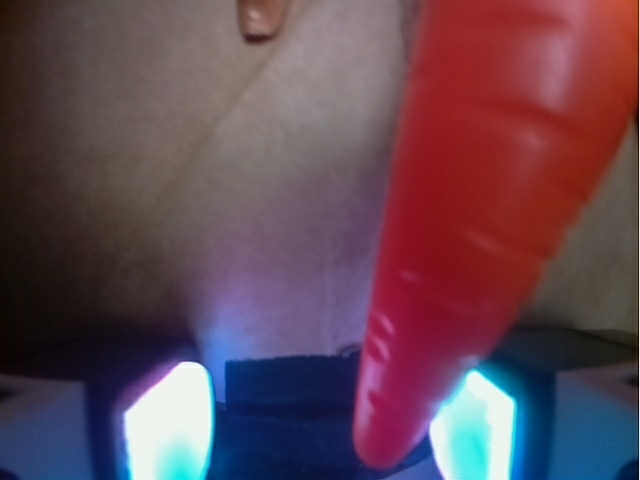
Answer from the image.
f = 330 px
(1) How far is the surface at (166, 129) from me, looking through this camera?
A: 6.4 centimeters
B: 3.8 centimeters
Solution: A
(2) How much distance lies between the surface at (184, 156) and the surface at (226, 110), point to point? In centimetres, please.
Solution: 1.2 centimeters
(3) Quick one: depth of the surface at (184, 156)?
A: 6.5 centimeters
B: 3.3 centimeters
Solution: A
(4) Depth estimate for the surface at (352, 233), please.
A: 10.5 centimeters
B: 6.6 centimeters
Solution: B
